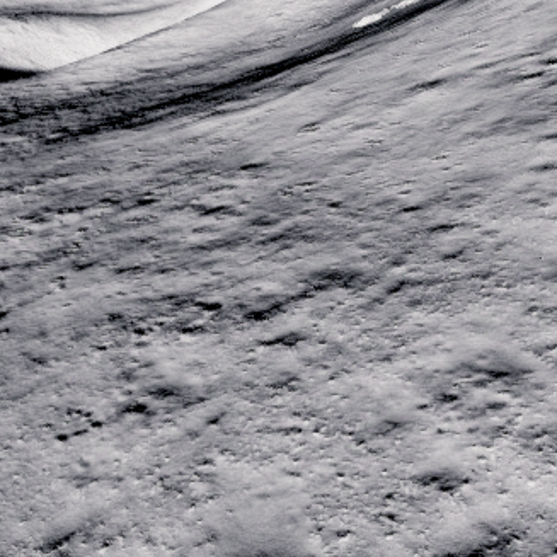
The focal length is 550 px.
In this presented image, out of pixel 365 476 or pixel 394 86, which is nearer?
pixel 365 476

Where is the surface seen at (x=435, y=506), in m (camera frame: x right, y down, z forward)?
(2.01, 2.88, 7.03)

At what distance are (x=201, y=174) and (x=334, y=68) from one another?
9617mm

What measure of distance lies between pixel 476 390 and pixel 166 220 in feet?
37.7

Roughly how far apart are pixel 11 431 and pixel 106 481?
2973 mm

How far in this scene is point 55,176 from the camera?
83.3 feet

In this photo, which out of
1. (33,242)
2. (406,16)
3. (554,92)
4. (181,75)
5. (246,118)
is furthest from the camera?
(181,75)

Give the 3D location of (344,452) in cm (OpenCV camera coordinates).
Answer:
(100, 251, 812)

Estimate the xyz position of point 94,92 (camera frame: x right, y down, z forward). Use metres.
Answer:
(-15.73, -16.14, 47.16)

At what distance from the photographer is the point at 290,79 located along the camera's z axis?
2688cm

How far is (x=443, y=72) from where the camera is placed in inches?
717

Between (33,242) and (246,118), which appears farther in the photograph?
(246,118)

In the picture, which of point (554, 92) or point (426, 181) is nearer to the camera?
point (426, 181)

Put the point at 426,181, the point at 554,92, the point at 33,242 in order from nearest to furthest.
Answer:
the point at 426,181, the point at 554,92, the point at 33,242

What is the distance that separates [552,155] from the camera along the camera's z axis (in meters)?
12.0

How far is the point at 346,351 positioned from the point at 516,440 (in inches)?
129

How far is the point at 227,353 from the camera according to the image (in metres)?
10.8

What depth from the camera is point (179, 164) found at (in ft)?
69.2

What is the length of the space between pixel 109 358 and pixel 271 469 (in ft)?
16.8

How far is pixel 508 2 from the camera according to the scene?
21.0 metres

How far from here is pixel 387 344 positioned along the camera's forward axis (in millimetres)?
9492

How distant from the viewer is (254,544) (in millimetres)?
7491

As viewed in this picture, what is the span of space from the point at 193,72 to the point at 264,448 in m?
42.6
